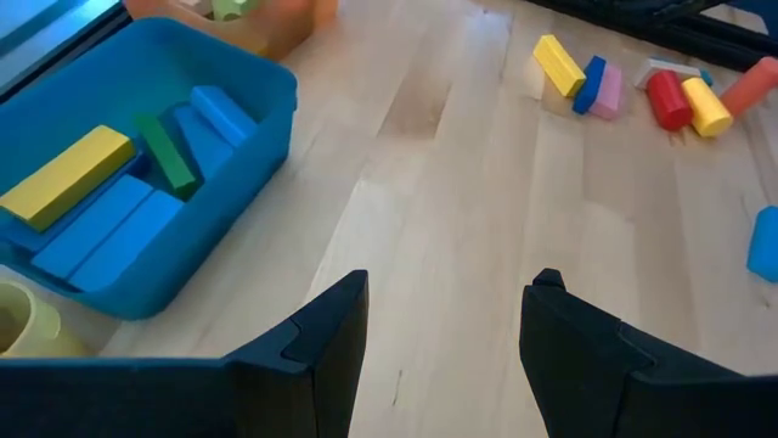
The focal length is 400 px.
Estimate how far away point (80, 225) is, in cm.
24.0
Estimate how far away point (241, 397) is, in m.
0.039
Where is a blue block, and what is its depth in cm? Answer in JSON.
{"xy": [61, 257], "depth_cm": 22.9}
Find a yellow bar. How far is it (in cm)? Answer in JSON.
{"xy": [50, 192], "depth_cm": 23.2}
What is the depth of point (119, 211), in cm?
24.9
